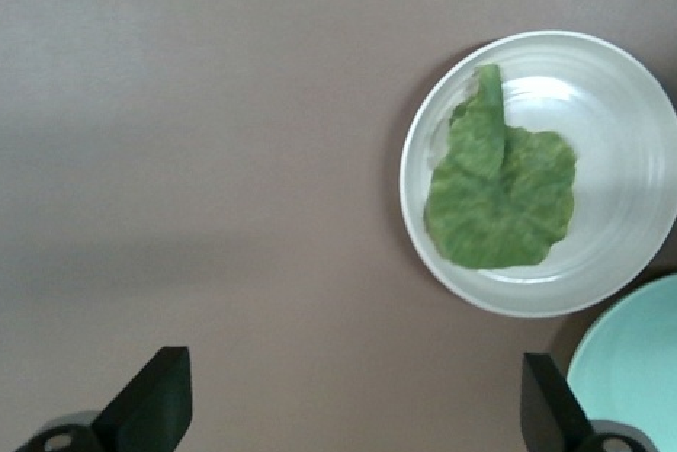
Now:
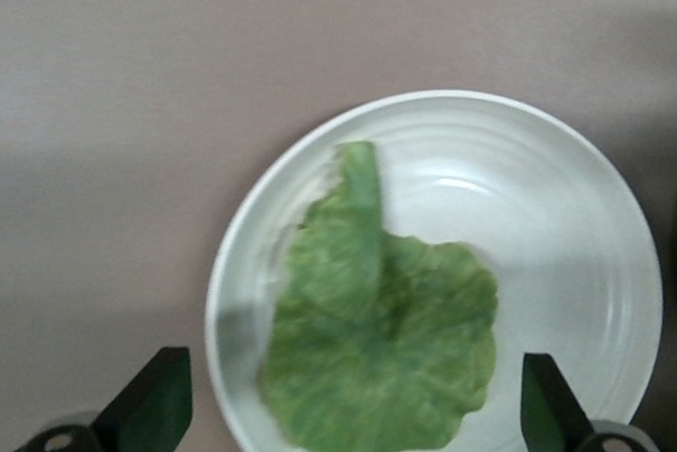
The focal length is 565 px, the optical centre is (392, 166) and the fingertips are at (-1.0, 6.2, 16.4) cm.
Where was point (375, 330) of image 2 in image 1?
[498, 186]
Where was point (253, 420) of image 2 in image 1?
[423, 241]
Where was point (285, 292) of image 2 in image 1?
[443, 160]
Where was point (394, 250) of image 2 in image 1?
[509, 136]
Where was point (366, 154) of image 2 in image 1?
[494, 72]
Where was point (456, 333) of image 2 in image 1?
[548, 190]
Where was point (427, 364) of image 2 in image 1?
[530, 208]
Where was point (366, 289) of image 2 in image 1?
[495, 158]
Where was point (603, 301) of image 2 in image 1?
[645, 173]
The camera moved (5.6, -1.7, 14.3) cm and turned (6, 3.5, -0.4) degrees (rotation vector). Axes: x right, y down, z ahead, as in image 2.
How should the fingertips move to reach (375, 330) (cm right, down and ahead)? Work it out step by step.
Same point in image 1: (498, 186)
Lens distortion: small
With the camera's turn undone = (498, 186) rotated by (-6, -3.5, 0.4) degrees = (463, 246)
Disparity in x = 463 - 375 = 88 px
Pixels from centre = 463 - 392 = 71 px
Depth = (focal length * move right - pixels from centre * move ahead) / disparity = (565 * 5.6 - 71 * 14.3) / 88 = (3164 - 1015.3) / 88 = 2148.7 / 88 = 24.4 cm
Right of the camera = (x - centre x) * depth / focal length = (375 - 392) * 24.4 / 565 = -0.7 cm
Down from the camera = (y - centre y) * depth / focal length = (330 - 166) * 24.4 / 565 = 7.1 cm
From the fingertips = (right, down, depth) - fingertips = (-0.7, 7.1, 24.4) - (-1.0, 6.2, 16.4) = (0.3, 0.9, 8.0) cm
If I closed now, would that point be between the fingertips? no
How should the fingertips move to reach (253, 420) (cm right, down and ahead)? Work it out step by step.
Same point in image 1: (423, 241)
Lens distortion: small
With the camera's turn undone = (423, 241) rotated by (-6, -3.5, 0.4) degrees = (388, 302)
Disparity in x = 388 - 253 = 135 px
Pixels from centre = 388 - 392 = -4 px
Depth = (focal length * move right - pixels from centre * move ahead) / disparity = (565 * 5.6 - (-4) * 14.3) / 135 = (3164 - (-57.2)) / 135 = 3221.2 / 135 = 23.9 cm
Right of the camera ≈ -5.9 cm
Down from the camera ≈ 10.9 cm
From the fingertips = (right, down, depth) - fingertips = (-5.9, 10.9, 23.9) - (-1.0, 6.2, 16.4) = (-4.9, 4.7, 7.5) cm
If I closed now, would that point be between the fingertips? no
